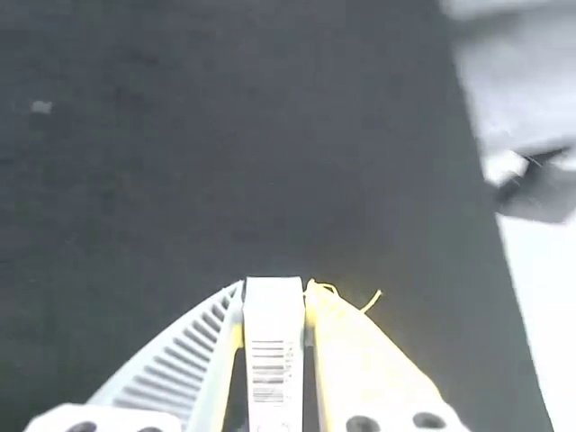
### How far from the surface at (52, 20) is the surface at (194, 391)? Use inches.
10.1 in

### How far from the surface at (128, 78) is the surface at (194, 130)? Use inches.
2.2 in

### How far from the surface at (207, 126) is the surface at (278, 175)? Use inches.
2.8 in

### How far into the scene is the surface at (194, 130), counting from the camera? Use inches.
11.9 in

